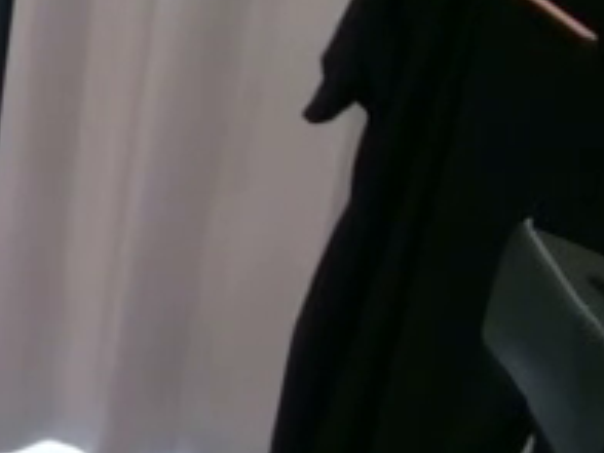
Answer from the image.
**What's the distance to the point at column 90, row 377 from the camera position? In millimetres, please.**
1586 millimetres

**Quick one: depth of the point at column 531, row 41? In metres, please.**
0.732 metres

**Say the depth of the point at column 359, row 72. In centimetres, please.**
84.2 centimetres

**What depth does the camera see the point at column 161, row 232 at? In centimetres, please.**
149.2 centimetres

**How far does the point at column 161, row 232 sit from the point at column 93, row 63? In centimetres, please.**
27.6 centimetres

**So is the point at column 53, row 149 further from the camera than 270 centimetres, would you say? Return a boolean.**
false

